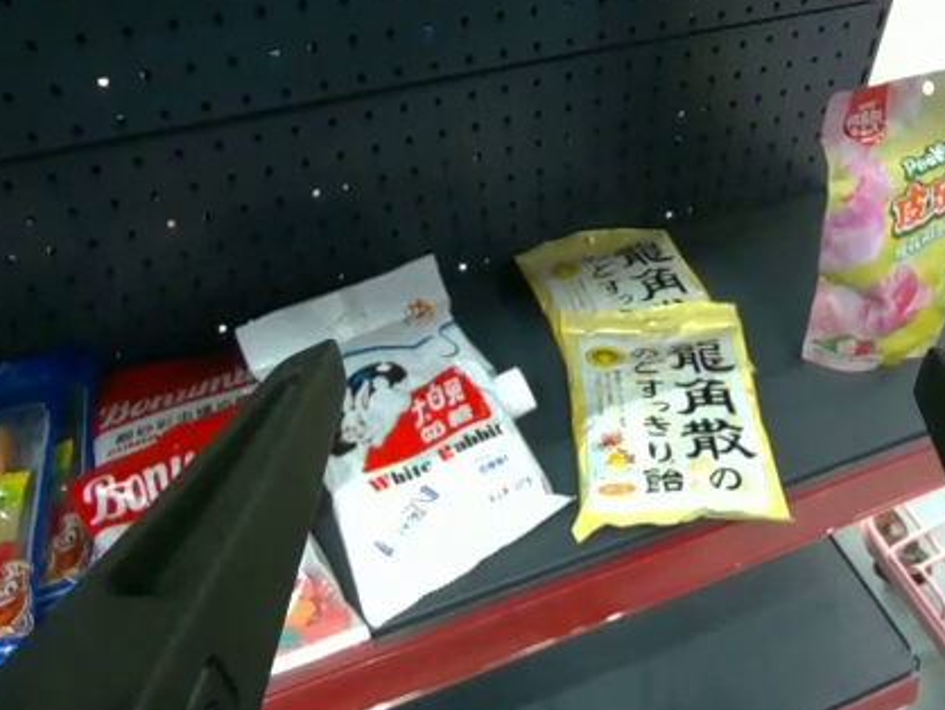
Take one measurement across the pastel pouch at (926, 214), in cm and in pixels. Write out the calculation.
True span ≈ 19.1 cm
Edges: (913, 355), (939, 74)
Span in the image = √((939 − 913)² + (355 − 74)²) = 282 px
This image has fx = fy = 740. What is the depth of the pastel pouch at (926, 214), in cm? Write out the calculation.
Depth = focal length × true span ÷ span in the image = 740 × 19.1 ÷ 282 = 50.1 cm
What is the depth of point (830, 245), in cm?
47.9
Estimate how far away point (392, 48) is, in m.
0.48
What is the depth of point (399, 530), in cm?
42.7
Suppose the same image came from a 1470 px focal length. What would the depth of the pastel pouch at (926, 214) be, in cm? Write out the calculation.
Depth = focal length × true span ÷ span in the image = 1470 × 19.1 ÷ 282 = 99.6 cm
